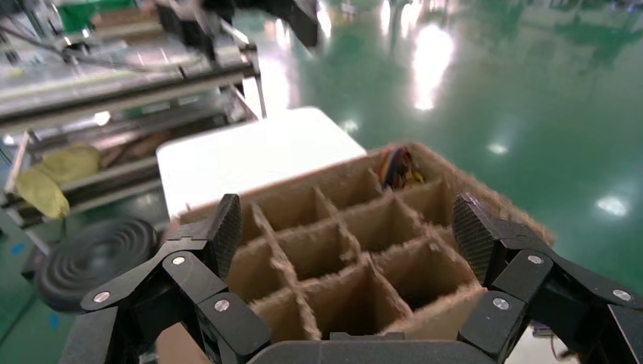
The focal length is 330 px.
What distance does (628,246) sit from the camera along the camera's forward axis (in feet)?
4.933

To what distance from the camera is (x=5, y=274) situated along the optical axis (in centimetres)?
146.3

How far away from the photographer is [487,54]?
11.050 ft

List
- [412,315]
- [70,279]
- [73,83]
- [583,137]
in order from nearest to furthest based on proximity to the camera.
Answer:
[412,315]
[70,279]
[73,83]
[583,137]

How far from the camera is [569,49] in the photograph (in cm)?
339.0

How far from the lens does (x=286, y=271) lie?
1.241 feet

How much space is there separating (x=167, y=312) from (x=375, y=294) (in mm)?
324

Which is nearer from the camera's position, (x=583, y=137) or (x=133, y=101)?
(x=133, y=101)

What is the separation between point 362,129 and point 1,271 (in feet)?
6.906

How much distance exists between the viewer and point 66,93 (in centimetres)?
107.6

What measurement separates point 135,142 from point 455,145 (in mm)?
1889

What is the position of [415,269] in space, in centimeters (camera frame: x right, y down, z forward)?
(11.9, 10.9, 42.7)

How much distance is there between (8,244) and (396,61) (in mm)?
3274

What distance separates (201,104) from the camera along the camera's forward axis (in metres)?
2.011

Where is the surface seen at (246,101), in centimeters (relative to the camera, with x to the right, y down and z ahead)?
(-43.6, -47.4, 186.2)

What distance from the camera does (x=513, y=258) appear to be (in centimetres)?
10.5

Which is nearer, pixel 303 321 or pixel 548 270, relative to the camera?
pixel 548 270

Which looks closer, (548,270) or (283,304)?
(548,270)

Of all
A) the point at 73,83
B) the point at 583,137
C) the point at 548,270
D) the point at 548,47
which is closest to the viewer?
the point at 548,270

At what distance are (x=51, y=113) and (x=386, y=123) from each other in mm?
1938

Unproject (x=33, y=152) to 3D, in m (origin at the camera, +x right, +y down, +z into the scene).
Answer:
(-1.298, -0.149, 1.464)

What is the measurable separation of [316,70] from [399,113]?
113.4cm

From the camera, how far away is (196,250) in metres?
0.106
